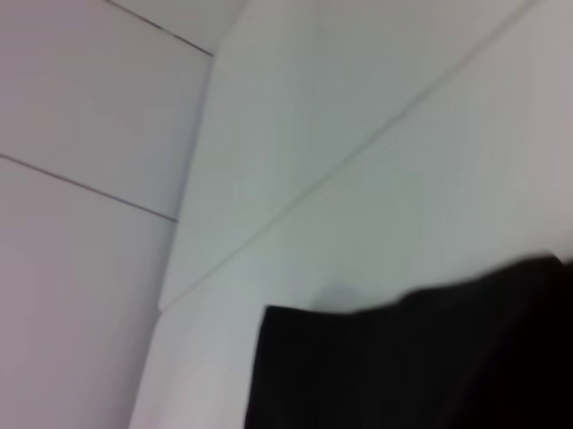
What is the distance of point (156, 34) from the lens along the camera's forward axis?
108.7cm

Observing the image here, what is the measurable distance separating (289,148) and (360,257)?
0.770ft

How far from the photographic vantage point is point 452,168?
1.093ft

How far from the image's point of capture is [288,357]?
369 mm

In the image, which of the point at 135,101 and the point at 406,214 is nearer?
the point at 406,214

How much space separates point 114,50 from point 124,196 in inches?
11.62

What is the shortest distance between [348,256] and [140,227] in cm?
59.6

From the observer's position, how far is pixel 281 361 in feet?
1.219

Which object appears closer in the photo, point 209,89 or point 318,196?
point 318,196

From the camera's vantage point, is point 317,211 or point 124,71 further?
point 124,71

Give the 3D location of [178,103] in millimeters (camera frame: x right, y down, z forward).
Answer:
(-220, -219, 1056)

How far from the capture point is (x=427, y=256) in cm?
32.5

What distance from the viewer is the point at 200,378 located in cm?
58.8

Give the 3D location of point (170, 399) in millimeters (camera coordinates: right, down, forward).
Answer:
(-144, 218, 649)

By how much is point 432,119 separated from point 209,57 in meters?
0.854

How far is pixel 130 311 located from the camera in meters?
0.862

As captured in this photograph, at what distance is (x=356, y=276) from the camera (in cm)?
38.6
